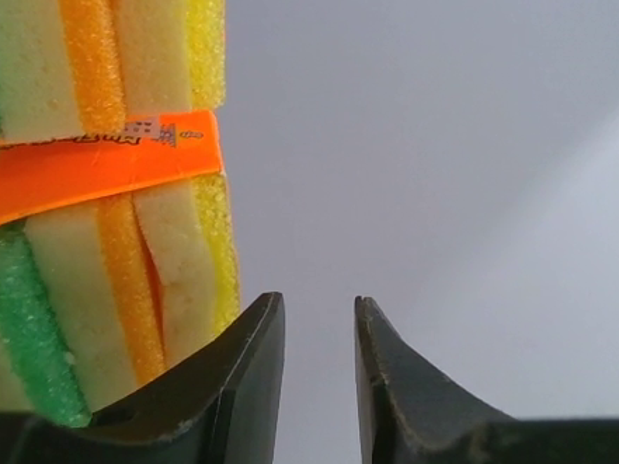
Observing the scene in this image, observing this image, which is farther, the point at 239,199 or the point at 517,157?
the point at 517,157

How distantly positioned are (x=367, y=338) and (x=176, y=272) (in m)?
0.059

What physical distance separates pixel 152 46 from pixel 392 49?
0.449m

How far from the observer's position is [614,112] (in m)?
0.555

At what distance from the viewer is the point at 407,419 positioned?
0.069 metres

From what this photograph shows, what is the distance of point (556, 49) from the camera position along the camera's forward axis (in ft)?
1.836

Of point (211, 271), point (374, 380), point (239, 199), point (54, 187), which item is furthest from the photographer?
point (239, 199)

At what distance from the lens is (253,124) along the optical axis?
19.32 inches

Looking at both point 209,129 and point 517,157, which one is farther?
point 517,157

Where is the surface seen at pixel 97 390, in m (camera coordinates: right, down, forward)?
(-0.057, 0.043, 0.152)

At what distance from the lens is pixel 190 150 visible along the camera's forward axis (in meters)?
0.144

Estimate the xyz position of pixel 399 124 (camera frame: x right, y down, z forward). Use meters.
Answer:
(0.085, -0.102, 0.510)

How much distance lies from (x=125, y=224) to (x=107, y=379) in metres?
0.048

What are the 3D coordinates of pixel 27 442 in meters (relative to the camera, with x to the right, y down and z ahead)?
(-0.018, 0.014, 0.037)

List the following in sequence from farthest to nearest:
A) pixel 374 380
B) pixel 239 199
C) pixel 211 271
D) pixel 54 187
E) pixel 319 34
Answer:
pixel 319 34, pixel 239 199, pixel 211 271, pixel 54 187, pixel 374 380

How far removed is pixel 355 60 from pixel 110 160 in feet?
1.375

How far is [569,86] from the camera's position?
1.809 feet

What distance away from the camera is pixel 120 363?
149mm

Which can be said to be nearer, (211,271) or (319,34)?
(211,271)

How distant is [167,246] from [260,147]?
356mm

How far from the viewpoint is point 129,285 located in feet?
0.451

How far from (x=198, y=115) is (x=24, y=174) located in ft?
0.170

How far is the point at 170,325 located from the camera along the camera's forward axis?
0.511 ft
